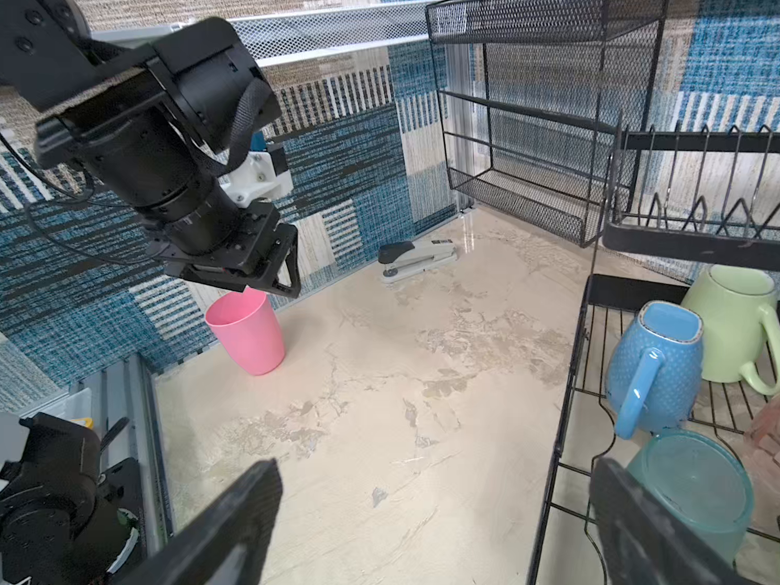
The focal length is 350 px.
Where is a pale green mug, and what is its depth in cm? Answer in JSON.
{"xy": [731, 294], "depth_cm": 35.3}
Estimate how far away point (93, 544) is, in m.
0.318
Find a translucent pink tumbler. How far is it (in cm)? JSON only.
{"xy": [231, 327], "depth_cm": 46.4}
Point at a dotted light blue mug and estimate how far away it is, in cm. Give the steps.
Position in the image: (654, 370)
Endpoints: (637, 427), (678, 305)
Span in pixels = sqrt((678 - 637)**2 + (427 - 305)**2) = 129 px
True span ~ 12.2 cm
Depth = focal length * true span / span in pixels = 350 * 12.2 / 129 = 33.1 cm
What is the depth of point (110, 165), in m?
0.230
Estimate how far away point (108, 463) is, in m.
0.437
